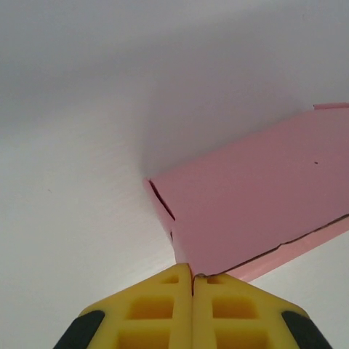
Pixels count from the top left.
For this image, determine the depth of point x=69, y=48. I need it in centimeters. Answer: 20.4 cm
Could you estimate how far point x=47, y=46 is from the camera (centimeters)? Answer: 20.2 cm
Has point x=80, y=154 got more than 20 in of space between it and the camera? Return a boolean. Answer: false
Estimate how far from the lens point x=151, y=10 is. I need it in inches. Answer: 8.3 in
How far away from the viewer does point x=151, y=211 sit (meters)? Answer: 0.225 m
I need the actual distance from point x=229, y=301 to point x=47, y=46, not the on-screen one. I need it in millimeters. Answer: 205 mm
